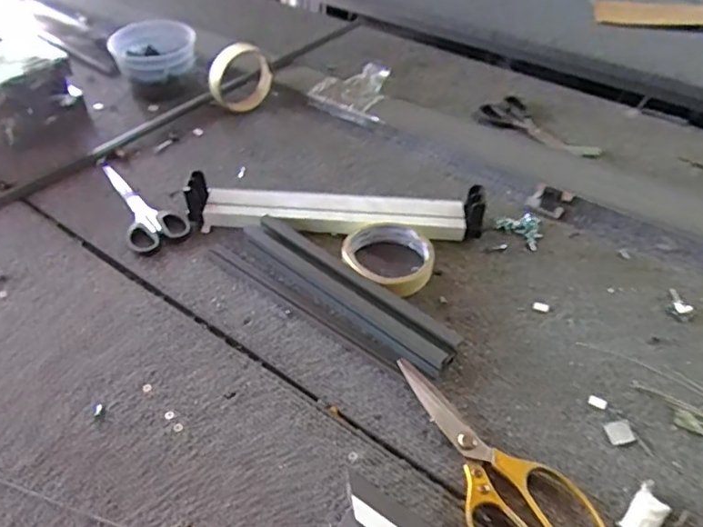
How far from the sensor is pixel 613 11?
1402 millimetres

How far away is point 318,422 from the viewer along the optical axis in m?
0.478

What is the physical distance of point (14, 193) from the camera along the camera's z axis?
0.684 metres

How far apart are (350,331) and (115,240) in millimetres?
288

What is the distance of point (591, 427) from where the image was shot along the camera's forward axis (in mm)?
486

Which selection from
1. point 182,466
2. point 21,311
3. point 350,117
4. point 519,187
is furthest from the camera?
point 350,117

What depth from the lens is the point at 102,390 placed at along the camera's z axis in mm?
497

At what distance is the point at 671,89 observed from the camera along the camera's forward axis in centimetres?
125.6

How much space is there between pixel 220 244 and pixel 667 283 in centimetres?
45.1

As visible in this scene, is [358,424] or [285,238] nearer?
[358,424]

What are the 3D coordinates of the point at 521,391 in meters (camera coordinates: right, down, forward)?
(0.141, 0.107, 0.506)

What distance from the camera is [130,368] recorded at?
1.681 ft

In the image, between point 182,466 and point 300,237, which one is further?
point 300,237

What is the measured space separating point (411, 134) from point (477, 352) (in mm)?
356

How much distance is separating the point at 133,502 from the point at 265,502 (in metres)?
0.098

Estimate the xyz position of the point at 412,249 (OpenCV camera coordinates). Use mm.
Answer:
(63, -15, 623)

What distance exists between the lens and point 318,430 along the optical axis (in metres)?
0.473

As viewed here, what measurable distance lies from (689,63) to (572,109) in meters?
0.664

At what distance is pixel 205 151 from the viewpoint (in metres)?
0.772

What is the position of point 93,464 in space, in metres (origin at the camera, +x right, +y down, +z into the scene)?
(-0.201, 0.157, 0.450)

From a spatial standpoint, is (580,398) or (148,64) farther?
(148,64)

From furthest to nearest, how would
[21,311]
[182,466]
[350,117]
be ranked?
[350,117]
[21,311]
[182,466]

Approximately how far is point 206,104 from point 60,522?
0.582 meters
